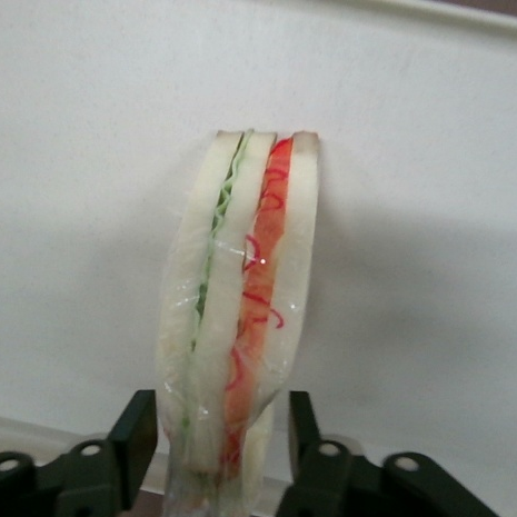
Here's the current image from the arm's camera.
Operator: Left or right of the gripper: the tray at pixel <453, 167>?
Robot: right
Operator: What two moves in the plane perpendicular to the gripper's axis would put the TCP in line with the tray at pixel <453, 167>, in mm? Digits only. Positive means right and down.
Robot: [100, -93]
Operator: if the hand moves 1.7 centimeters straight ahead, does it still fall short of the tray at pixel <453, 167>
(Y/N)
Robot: Y
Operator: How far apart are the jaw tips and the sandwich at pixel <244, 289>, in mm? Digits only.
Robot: 51
